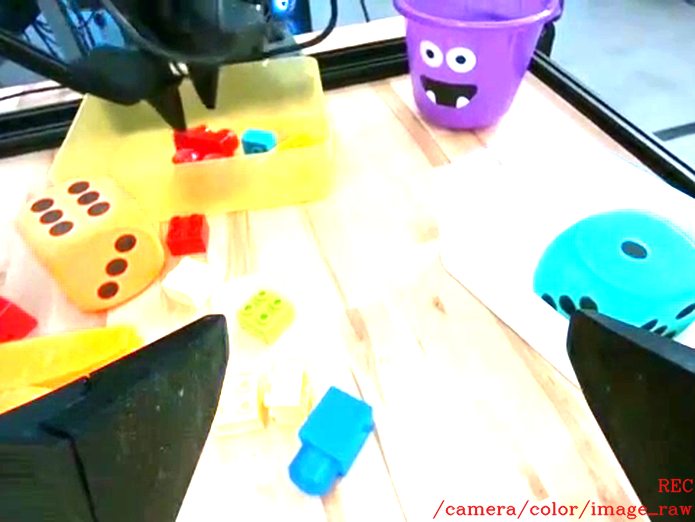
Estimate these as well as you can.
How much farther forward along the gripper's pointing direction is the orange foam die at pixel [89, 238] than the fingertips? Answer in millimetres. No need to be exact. 227
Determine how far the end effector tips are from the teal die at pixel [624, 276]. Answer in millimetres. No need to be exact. 227
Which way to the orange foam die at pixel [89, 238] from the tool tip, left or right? left
